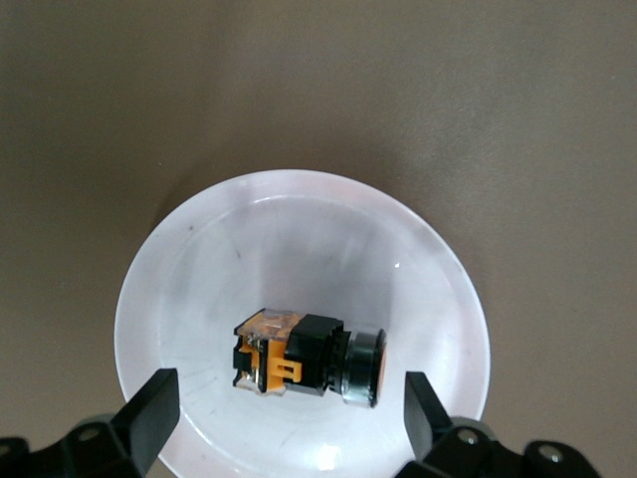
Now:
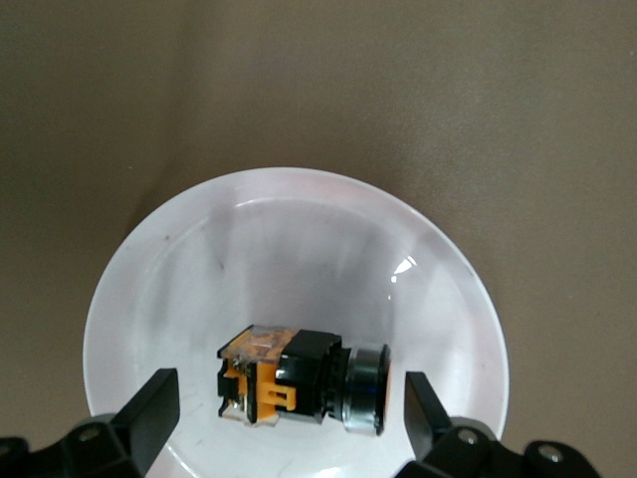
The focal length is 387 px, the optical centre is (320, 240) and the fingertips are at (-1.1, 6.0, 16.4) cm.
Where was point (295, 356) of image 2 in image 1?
[302, 335]
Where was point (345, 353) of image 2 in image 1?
[346, 335]
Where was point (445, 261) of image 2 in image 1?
[438, 258]
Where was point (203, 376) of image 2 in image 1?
[219, 352]
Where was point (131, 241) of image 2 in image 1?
[159, 231]
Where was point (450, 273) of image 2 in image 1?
[442, 269]
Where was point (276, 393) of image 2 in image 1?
[284, 367]
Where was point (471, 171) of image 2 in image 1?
[465, 178]
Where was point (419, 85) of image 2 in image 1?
[421, 99]
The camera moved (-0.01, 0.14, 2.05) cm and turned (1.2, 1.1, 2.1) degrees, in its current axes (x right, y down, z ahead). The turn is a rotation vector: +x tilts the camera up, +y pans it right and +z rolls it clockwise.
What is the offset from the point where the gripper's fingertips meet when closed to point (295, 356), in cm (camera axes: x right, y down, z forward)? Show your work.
In image 1: (302, 335)
Lens distortion: small, but the parallax is too slight for a reliable depth
Estimated depth ≈ 14.9 cm
Right of the camera = (x − centre x) × depth ÷ focal length = (295 − 320) × 14.9 ÷ 387 = -1.0 cm
Down from the camera = (y − centre y) × depth ÷ focal length = (356 − 240) × 14.9 ÷ 387 = 4.5 cm
From the fingertips = (right, down, depth) − fingertips = (-1.0, 4.5, 14.9) − (-1.1, 6.0, 16.4) = (0.1, -1.5, -1.5) cm
If I closed now, would that point be between the fingertips? maybe
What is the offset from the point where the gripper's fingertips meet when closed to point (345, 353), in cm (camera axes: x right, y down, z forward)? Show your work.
In image 1: (346, 335)
Lens distortion: small
Without the rotation = (346, 335) rotated by (-1.2, -1.1, -2.1) degrees = (342, 343)
Disparity in y = 343 − 353 = -10 px
Pixels from centre = 343 − 240 = 103 px
Depth = (focal length × move down − pixels from centre × move ahead) ÷ disparity = (387 × 0.14 − 103 × 2.05) ÷ (-10) = (54.18 − 211.15) ÷ (-10) = -156.97 ÷ (-10) = 15.7 cm
Right of the camera = (x − centre x) × depth ÷ focal length = (345 − 320) × 15.7 ÷ 387 = 1.0 cm
Down from the camera = (y − centre y) × depth ÷ focal length = (353 − 240) × 15.7 ÷ 387 = 4.6 cm
From the fingertips = (right, down, depth) − fingertips = (1.0, 4.6, 15.7) − (-1.1, 6.0, 16.4) = (2.1, -1.4, -0.7) cm
If I closed now, would that point be between the fingertips? maybe
